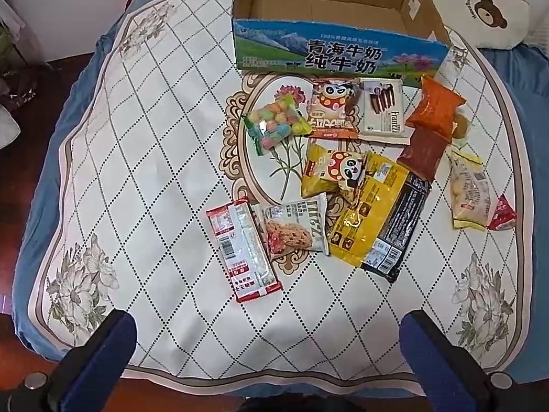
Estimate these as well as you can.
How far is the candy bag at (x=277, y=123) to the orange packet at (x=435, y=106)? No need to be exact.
0.23 metres

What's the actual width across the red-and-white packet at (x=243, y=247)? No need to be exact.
0.05 metres

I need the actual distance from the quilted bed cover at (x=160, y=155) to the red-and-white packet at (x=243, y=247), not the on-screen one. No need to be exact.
0.16 metres

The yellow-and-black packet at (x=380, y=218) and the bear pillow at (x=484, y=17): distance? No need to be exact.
1.13 metres

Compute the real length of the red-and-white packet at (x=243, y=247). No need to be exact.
0.11 metres

